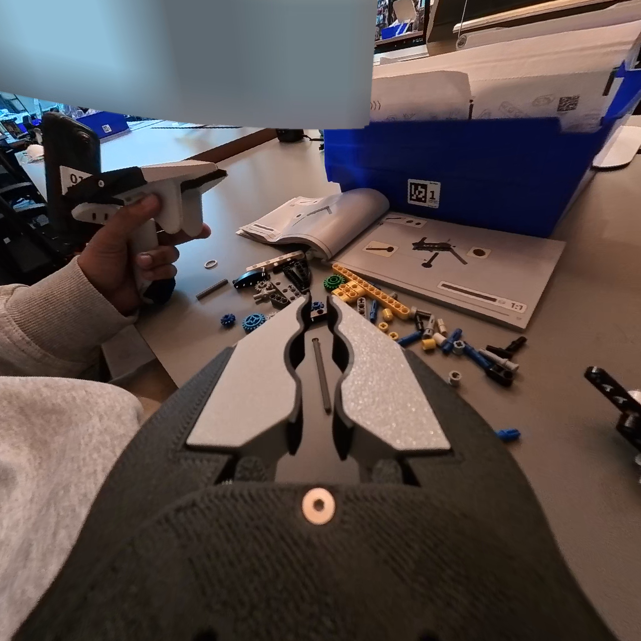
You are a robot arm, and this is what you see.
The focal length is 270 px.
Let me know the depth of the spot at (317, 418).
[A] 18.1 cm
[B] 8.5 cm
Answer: A
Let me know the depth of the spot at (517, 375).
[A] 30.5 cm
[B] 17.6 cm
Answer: B
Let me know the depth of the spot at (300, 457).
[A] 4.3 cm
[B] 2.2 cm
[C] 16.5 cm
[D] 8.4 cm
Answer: C
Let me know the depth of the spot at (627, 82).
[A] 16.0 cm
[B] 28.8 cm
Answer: B
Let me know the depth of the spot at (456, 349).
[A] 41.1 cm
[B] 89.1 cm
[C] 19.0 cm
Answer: C
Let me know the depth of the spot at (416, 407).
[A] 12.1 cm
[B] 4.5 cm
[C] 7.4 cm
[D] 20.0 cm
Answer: C
